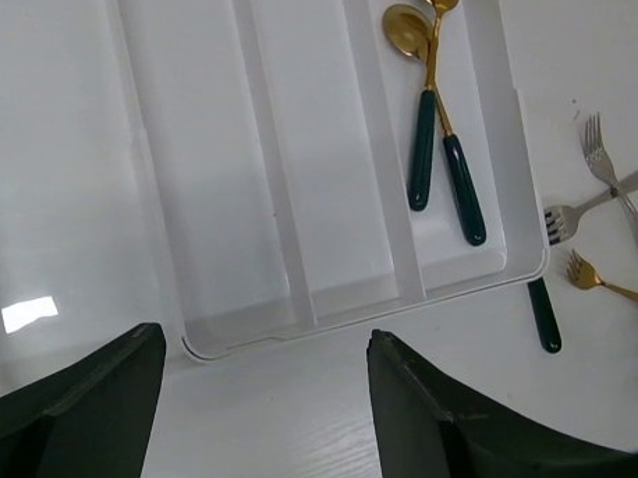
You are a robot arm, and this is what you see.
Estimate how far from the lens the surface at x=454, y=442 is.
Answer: Depth: 7.5 cm.
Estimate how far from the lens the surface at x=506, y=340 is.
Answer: Depth: 43.6 cm.
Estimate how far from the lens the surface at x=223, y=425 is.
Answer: Depth: 34.5 cm.
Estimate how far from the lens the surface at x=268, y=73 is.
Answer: Depth: 36.0 cm.
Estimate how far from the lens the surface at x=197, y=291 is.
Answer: Depth: 33.8 cm.
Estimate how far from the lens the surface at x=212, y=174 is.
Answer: Depth: 34.9 cm.
